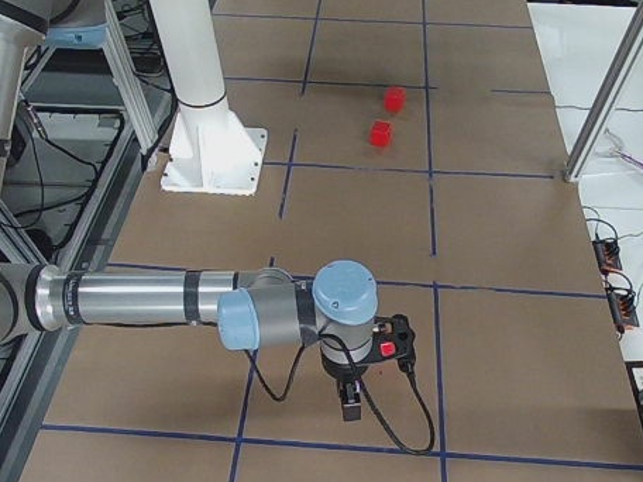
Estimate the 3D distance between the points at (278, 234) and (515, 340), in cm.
63.0
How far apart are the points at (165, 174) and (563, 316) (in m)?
1.096
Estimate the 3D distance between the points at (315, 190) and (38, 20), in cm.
90.7
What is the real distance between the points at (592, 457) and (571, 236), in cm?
57.4
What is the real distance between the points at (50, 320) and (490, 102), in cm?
143.7
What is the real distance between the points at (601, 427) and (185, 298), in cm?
84.3
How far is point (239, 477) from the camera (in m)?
0.981
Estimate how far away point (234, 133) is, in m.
1.393
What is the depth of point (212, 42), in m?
1.170
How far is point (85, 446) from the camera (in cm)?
101.8
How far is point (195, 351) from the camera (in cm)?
113.7
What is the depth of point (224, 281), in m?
0.743
